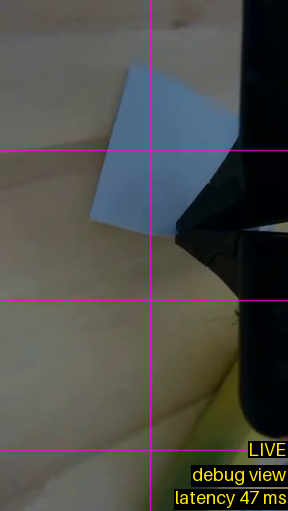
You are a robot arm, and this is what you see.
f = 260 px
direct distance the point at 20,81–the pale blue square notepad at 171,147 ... 6.8 centimeters
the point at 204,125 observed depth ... 12.3 centimeters
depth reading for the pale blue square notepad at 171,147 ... 11.8 centimeters
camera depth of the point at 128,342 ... 11.5 centimeters
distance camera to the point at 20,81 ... 10.4 centimeters
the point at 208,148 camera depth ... 12.3 centimeters
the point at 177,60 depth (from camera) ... 12.3 centimeters
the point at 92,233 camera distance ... 11.1 centimeters
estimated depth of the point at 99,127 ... 11.3 centimeters
